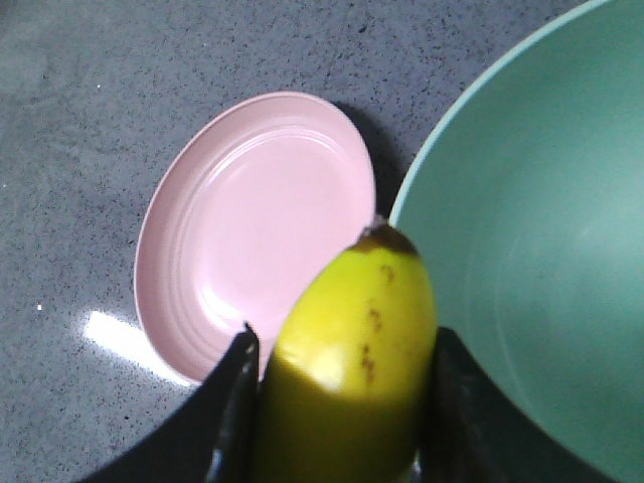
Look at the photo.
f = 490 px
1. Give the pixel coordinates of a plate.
(253, 222)
